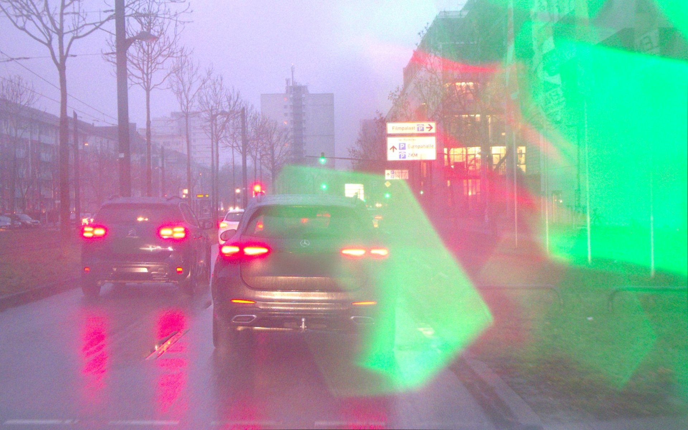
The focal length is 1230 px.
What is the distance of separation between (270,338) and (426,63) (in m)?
38.2

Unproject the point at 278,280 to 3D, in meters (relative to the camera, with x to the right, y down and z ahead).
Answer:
(-0.59, 0.66, 11.54)

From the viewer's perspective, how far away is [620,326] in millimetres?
14089

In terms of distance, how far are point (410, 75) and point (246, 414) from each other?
3849 cm

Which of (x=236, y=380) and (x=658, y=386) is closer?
(x=658, y=386)

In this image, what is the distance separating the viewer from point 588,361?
448 inches

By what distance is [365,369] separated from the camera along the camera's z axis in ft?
37.7

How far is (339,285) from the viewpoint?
11.5 metres

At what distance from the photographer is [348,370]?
451 inches

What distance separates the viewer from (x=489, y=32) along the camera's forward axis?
1906 inches

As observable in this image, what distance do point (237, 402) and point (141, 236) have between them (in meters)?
8.29

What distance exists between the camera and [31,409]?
354 inches

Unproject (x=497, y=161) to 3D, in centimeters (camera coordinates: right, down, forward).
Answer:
(619, -197, 4887)

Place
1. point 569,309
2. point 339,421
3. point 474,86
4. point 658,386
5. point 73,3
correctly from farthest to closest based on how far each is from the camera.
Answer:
point 474,86, point 73,3, point 569,309, point 339,421, point 658,386

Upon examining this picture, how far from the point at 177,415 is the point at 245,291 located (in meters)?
1.31

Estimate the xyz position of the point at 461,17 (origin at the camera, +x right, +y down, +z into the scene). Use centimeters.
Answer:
(474, -760, 4852)

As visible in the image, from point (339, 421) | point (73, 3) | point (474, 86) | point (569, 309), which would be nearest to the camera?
point (339, 421)

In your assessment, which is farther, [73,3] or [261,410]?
[73,3]

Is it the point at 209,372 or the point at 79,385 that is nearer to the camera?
the point at 79,385

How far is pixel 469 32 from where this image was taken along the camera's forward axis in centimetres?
4855

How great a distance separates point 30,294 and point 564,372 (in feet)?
35.7

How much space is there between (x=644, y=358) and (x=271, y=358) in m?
3.46

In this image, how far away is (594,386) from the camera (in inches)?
396
